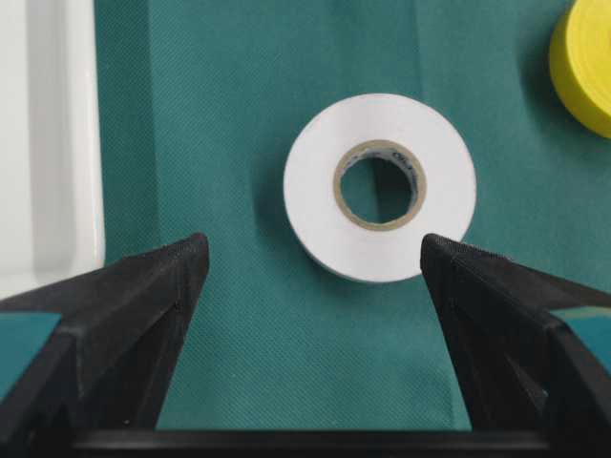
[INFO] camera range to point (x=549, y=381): 0.090 meters.
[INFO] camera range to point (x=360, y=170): 0.257 meters.
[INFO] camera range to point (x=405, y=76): 0.263 meters.
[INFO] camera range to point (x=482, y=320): 0.119 meters.
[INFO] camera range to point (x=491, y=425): 0.120 meters.
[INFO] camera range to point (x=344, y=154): 0.240 meters.
